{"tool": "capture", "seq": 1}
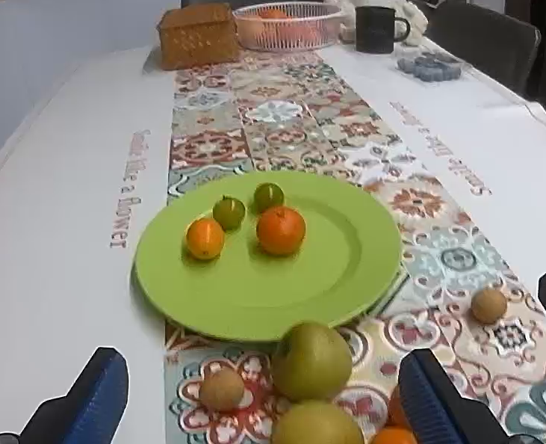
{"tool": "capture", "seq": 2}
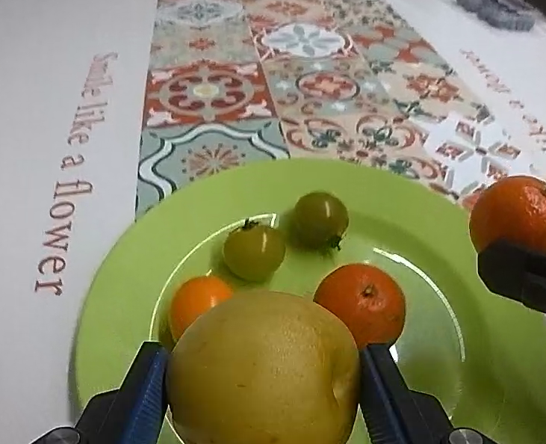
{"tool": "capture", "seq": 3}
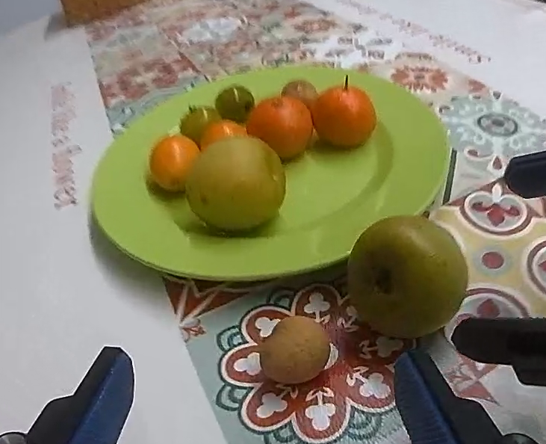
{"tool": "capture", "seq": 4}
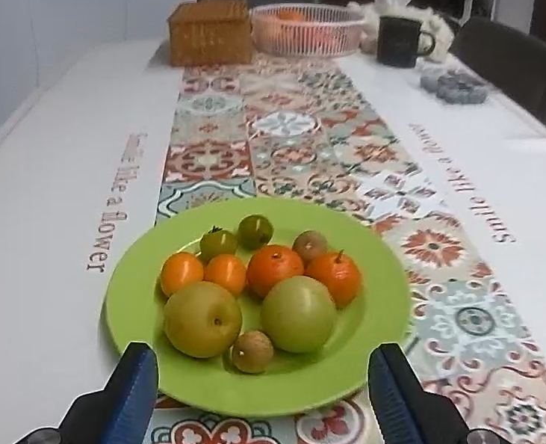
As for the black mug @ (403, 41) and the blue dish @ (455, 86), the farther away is the black mug.
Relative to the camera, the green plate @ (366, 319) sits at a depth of 30.9 cm.
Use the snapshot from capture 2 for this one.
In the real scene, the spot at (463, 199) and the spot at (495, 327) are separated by 10.7 cm, point to point.
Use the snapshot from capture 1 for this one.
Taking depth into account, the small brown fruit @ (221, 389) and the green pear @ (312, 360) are 5.9 cm apart.
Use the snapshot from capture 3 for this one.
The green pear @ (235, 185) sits 21.3 cm from the camera.
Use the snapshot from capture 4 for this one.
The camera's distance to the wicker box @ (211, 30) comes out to 80.7 cm.
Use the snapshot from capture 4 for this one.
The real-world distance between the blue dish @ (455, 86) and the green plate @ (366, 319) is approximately 55.3 cm.
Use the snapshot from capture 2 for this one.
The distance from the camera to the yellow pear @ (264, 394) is 9.1 cm.
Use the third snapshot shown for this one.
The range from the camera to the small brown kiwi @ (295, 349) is 16.7 cm.
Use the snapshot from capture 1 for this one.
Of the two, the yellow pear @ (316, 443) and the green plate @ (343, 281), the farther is the green plate.
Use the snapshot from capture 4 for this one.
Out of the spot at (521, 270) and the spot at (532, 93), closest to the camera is the spot at (521, 270).
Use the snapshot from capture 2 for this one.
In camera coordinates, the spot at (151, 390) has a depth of 9.6 cm.
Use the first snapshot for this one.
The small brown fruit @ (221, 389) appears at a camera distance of 26.1 cm.
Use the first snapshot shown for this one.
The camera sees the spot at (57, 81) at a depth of 94.4 cm.
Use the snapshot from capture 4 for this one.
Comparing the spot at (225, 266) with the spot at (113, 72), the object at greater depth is the spot at (113, 72).
